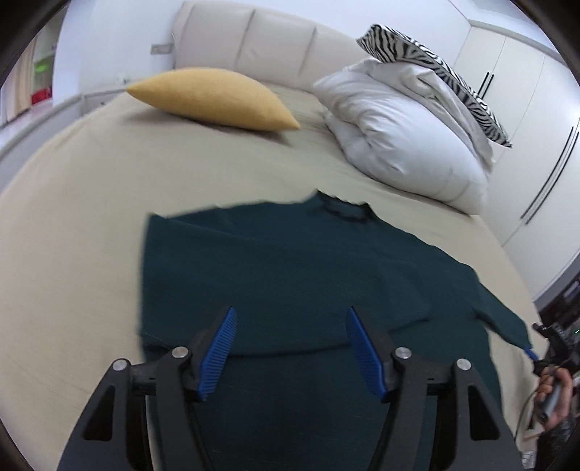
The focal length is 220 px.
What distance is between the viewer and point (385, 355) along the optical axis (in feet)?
0.244

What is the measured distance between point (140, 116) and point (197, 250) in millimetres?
504

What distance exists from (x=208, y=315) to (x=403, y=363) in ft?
0.519

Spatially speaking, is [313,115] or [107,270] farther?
[313,115]

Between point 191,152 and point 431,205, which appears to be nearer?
point 191,152

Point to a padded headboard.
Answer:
[253, 39]

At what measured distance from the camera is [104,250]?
173 mm

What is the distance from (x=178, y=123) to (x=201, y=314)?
18.54 inches

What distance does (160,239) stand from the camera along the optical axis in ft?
0.672

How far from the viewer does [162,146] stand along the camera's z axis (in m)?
0.332

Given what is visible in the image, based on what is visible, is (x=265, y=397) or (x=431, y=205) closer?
(x=265, y=397)

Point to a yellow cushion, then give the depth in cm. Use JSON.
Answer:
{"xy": [214, 97], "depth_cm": 38.1}

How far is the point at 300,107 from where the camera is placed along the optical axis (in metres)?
0.916

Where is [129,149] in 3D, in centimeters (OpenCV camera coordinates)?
(-29.2, -18.4, 29.7)

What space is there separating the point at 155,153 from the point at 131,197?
0.132 metres

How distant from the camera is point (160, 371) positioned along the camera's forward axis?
6.1 cm

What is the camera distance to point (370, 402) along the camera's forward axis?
0.546 ft

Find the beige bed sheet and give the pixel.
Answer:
(90, 202)

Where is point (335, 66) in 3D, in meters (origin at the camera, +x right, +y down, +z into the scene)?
(0.324, -1.327, 1.175)

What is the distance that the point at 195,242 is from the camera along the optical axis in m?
0.222
